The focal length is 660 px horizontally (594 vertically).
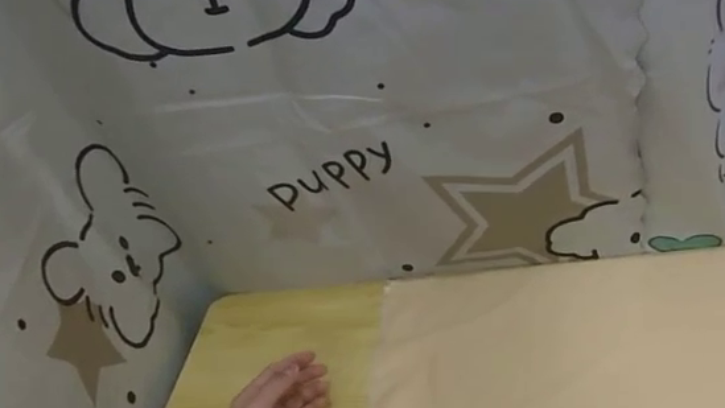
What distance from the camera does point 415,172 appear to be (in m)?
0.658

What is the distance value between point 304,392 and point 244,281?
0.221 metres

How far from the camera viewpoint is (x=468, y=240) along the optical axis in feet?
2.350

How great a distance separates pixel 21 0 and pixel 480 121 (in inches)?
17.41

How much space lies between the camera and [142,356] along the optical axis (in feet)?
2.388

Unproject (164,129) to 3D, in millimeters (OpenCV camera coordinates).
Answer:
(-189, -79, 668)

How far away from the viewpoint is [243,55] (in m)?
0.590

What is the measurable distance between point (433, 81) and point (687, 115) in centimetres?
23.7

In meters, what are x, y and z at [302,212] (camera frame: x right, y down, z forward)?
(-0.063, 0.011, 0.721)

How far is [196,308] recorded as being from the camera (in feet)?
2.725

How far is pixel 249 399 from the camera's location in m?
0.602

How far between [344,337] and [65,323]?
27.2 centimetres

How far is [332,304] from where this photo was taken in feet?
2.559

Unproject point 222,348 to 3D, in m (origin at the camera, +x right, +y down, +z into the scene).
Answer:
(-0.160, 0.185, 0.773)

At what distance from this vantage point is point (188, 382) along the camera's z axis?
2.431 feet

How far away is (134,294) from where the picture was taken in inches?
29.48
